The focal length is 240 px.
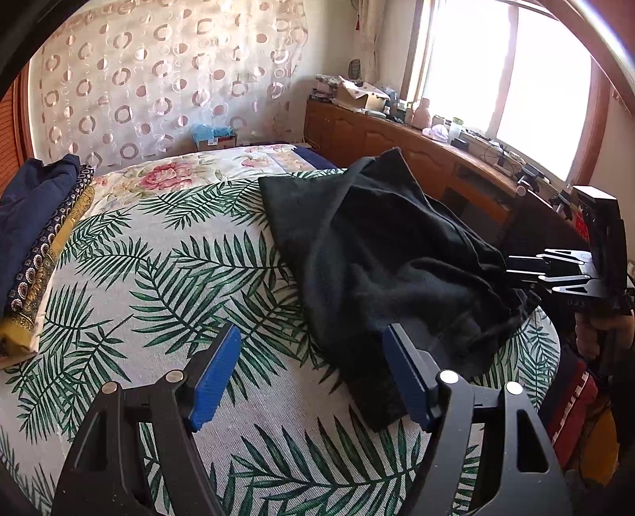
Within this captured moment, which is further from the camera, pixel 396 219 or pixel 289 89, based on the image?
pixel 289 89

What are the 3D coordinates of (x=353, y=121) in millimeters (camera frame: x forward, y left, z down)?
(1554, -307, -1061)

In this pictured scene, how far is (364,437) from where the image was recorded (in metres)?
0.127

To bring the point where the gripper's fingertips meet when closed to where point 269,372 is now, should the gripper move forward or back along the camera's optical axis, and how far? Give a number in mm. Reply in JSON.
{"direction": "forward", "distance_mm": 24}

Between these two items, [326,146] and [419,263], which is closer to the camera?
[419,263]

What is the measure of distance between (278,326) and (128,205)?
29.6cm

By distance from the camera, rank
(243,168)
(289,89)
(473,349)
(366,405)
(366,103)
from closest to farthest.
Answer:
(366,405) < (473,349) < (243,168) < (366,103) < (289,89)

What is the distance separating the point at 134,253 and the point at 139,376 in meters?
0.144

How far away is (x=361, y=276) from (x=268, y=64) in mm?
2118

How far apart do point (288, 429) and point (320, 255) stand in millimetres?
144

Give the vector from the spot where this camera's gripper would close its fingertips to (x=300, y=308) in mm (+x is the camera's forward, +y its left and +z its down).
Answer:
(68, 9, -1)

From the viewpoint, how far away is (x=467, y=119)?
1238 millimetres

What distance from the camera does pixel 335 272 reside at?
0.207 meters

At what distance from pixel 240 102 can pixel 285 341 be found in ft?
6.829

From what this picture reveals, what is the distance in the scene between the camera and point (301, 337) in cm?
17.9

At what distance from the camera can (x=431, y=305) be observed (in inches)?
7.09

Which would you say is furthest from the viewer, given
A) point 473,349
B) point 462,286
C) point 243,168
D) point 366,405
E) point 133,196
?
point 243,168

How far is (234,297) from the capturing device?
0.643 ft

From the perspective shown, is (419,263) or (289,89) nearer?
(419,263)

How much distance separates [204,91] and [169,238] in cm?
189.7

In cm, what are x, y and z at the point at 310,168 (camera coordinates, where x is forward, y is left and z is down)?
(112.2, 0.5, -47.7)

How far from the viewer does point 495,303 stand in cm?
19.0

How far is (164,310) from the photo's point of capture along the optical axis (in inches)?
6.86

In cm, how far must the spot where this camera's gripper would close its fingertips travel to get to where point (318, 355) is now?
5.0

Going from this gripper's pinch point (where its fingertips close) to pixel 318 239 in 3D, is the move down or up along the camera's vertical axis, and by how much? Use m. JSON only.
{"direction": "up", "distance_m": 0.060}

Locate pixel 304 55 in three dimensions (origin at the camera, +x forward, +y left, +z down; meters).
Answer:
(1.535, 0.063, -1.828)

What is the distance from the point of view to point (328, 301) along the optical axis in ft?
0.619
